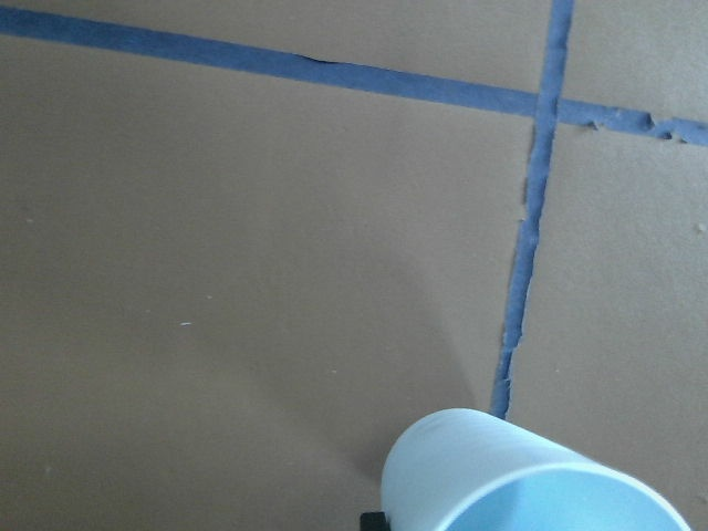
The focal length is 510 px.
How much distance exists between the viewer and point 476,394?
0.22m

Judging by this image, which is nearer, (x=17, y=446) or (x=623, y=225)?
(x=17, y=446)

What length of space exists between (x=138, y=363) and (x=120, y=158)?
0.259 feet

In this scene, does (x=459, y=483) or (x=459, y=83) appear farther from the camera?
(x=459, y=83)

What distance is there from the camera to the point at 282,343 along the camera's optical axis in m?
0.21

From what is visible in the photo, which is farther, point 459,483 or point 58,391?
point 58,391

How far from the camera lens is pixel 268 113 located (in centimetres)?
20.0

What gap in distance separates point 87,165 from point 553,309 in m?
0.20

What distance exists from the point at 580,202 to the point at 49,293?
216 millimetres

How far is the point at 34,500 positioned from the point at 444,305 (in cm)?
18.0

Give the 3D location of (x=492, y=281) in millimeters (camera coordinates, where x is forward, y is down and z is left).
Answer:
(217, 5, -58)

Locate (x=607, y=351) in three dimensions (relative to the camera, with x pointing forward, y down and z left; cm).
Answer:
(22.6, 3.6, -11.2)

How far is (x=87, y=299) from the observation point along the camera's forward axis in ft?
0.65

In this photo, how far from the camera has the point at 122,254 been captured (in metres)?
0.20

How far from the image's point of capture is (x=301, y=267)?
0.676 ft

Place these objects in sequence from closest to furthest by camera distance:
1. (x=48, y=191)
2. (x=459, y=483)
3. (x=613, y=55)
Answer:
(x=459, y=483) < (x=48, y=191) < (x=613, y=55)

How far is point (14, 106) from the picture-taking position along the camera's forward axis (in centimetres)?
18.8

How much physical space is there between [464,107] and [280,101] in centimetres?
7.4

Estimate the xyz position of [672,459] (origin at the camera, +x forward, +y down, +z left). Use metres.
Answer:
(0.235, 0.088, -0.146)

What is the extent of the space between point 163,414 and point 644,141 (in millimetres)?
230

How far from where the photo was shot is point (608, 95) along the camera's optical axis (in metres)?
0.22

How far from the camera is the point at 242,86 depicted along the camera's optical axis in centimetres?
19.8

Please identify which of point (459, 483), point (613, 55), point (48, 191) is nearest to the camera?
point (459, 483)
